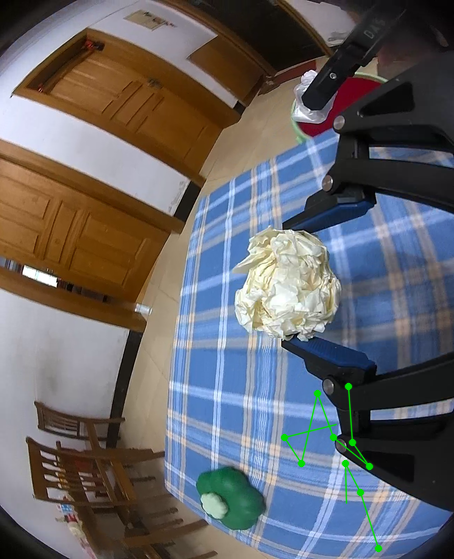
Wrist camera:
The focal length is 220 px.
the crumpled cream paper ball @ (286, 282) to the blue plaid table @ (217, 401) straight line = 0.201 meters
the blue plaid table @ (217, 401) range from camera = 0.230 meters
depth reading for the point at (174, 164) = 1.526 meters
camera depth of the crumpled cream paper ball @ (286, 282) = 0.096 meters
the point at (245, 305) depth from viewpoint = 0.113 meters
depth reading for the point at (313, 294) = 0.092 meters
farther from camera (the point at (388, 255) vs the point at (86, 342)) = The point at (86, 342)
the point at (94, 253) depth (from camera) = 1.573 meters
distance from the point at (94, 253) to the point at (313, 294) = 1.929 meters
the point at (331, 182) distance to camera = 0.070 meters
